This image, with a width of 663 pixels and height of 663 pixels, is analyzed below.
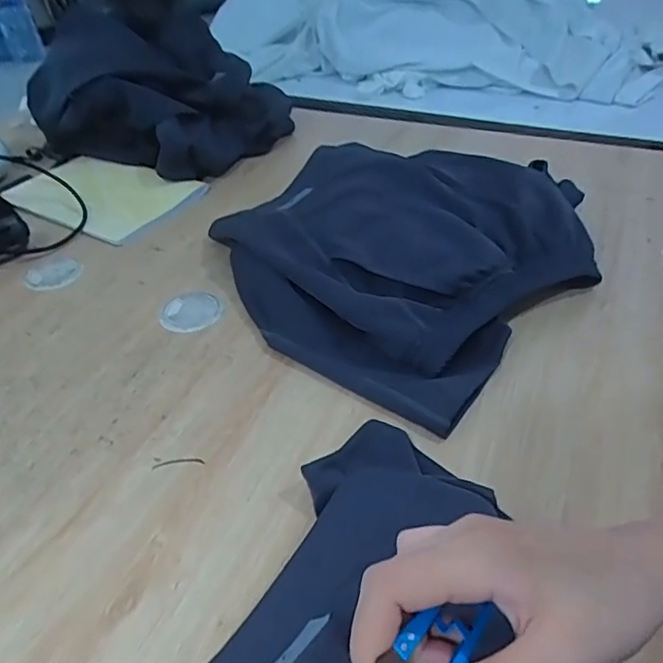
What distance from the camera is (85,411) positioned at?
0.507 meters

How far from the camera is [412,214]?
0.608m

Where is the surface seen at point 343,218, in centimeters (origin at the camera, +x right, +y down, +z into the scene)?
(1.3, -12.5, 62.0)

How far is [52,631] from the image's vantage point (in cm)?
36.3

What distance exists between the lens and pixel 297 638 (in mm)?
315

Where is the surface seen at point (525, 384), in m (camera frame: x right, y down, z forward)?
(0.175, 0.048, 0.503)

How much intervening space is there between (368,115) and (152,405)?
729 mm

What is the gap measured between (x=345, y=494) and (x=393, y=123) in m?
0.786

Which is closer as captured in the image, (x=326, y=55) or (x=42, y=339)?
(x=42, y=339)

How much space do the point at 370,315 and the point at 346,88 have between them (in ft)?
2.591

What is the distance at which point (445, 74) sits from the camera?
3.607 feet

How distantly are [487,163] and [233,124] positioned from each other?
0.405 m

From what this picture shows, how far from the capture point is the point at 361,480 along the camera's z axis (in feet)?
1.302

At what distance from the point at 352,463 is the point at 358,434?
32 millimetres

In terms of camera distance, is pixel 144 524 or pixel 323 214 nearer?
pixel 144 524

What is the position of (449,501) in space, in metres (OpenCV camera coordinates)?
(0.075, 0.108, 0.357)

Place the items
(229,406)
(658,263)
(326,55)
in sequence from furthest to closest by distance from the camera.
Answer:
(326,55) → (658,263) → (229,406)

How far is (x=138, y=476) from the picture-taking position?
453mm

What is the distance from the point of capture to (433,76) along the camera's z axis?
3.621ft

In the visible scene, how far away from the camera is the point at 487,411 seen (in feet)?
1.569

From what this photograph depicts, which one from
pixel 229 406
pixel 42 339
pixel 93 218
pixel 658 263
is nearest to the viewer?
pixel 229 406

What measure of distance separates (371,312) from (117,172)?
52.7 cm

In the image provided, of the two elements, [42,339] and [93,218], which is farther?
[93,218]
